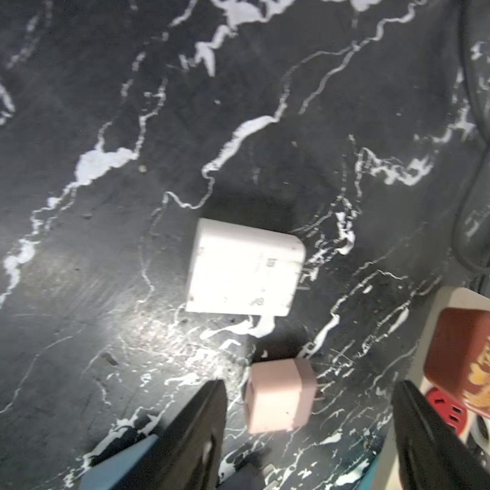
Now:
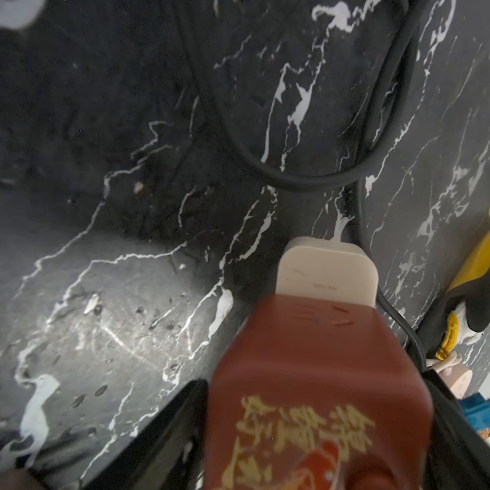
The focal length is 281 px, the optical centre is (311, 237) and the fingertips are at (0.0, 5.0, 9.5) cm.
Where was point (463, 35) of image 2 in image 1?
out of view
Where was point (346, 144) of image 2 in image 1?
[484, 252]
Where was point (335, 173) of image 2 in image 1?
[482, 266]
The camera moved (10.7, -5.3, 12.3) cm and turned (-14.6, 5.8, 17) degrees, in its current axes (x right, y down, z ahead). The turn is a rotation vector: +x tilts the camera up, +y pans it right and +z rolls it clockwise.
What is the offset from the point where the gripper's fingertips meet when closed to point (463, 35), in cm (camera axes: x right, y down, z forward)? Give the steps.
In image 1: out of view, so can't triangulate
Estimated depth ≈ 17.1 cm
Right of the camera ≈ 9.3 cm
Down from the camera ≈ -11.6 cm
From the fingertips = (right, down, depth) − fingertips = (9.3, -11.6, 17.1) − (0.0, 5.0, 9.5) = (9.3, -16.6, 7.6) cm
Would the fingertips close on that exact spot? no
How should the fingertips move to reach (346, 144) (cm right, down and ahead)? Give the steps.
In image 1: (484, 252)
Lens distortion: small
Corrected for the turn = (484, 252) rotated by (14.6, -5.8, -17) degrees = (440, 135)
Disparity in x = 440 − 346 = 94 px
Pixels from centre = 440 − 311 = 129 px
Depth = (focal length × move right − pixels from centre × move ahead) / disparity = (281 × 10.7 − 129 × 12.3) / 94 = (3006.7 − 1586.7) / 94 = 1420 / 94 = 15.1 cm
Right of the camera ≈ 1.9 cm
Down from the camera ≈ -4.7 cm
From the fingertips = (right, down, depth) − fingertips = (1.9, -4.7, 15.1) − (0.0, 5.0, 9.5) = (1.9, -9.7, 5.6) cm
Would the fingertips close on that exact spot? no
